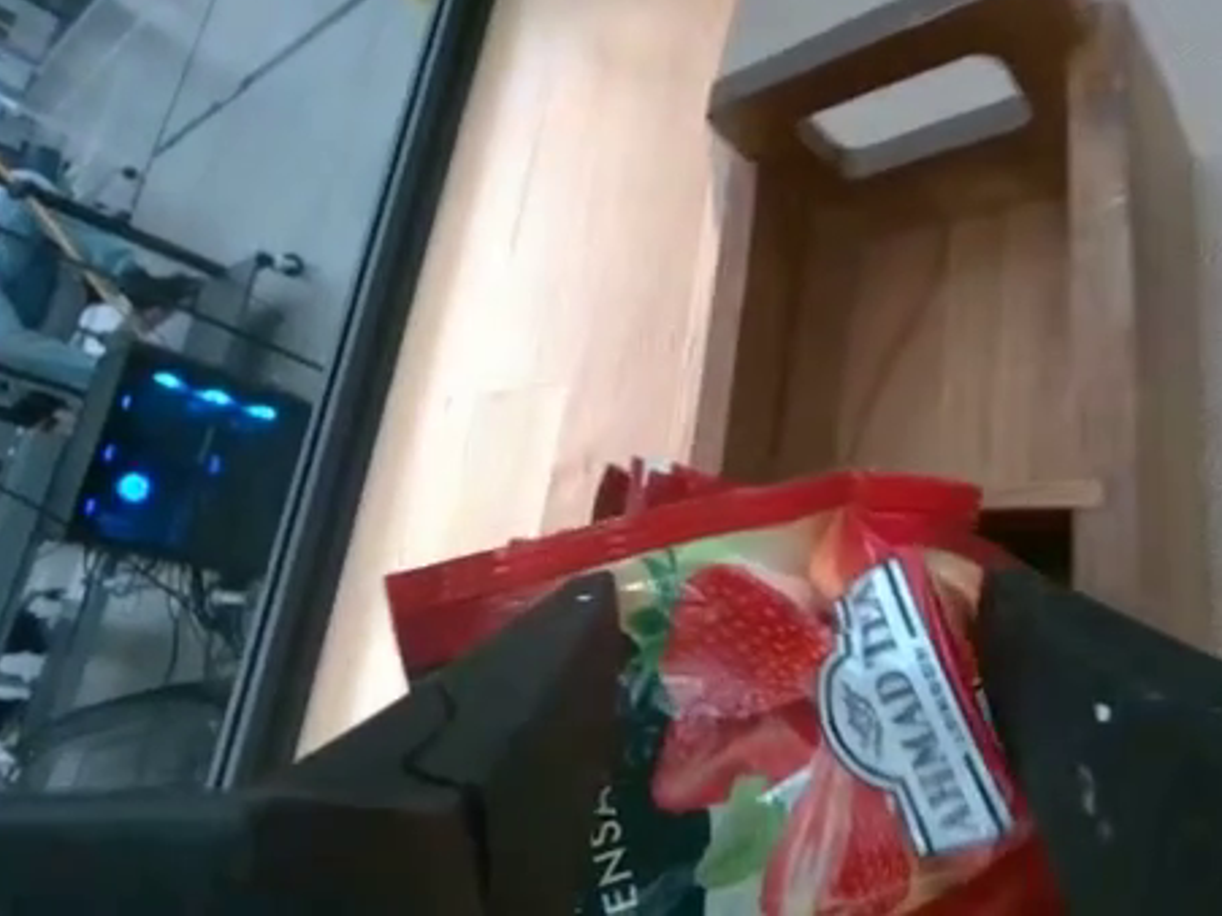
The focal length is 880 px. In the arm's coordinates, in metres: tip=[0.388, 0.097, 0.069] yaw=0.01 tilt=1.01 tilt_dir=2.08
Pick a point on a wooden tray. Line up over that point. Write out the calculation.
Wooden tray: at (957, 329)
Going straight down, the gripper lands at: (790, 589)
Gap right in the picture ≈ 0.005 m
Gap up in the picture ≈ 0.073 m
Picture right, in the arm's axes = (cos(yaw), sin(yaw)) = (cos(0.01), sin(0.01)) = (1.000, 0.010)
Picture up, in the arm's axes = (-sin(yaw), cos(yaw)) = (-0.010, 1.000)
Move = gap right · picture right + gap up · picture up = 0.005 · (1.000, 0.010) + 0.073 · (-0.010, 1.000) = (0.004, 0.073) m
Target = tip + move = (0.388, 0.097) + (0.004, 0.073) = (0.392, 0.170) m
Length of the move = √(0.004² + 0.073²) = 0.073 m
Lined up before the move (within 0.02 m)? 0.073 ≥ 0.02, so no
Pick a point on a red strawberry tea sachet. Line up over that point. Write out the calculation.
Red strawberry tea sachet: at (814, 795)
Going straight down, the gripper lands at: (790, 589)
Gap right in the picture ≈ 0.005 m
Gap up in the picture ≈ -0.025 m
Picture right, in the arm's axes = (cos(yaw), sin(yaw)) = (cos(0.01), sin(0.01)) = (1.000, 0.010)
Picture up, in the arm's axes = (-sin(yaw), cos(yaw)) = (-0.010, 1.000)
Move = gap right · picture right + gap up · picture up = 0.005 · (1.000, 0.010) + (-0.025) · (-0.010, 1.000) = (0.005, -0.025) m
Target = tip + move = (0.388, 0.097) + (0.005, -0.025) = (0.393, 0.072) m
Length of the move = √(0.005² + (-0.025)²) = 0.025 m
Lined up before the move (within 0.02 m)? 0.025 ≥ 0.02, so no
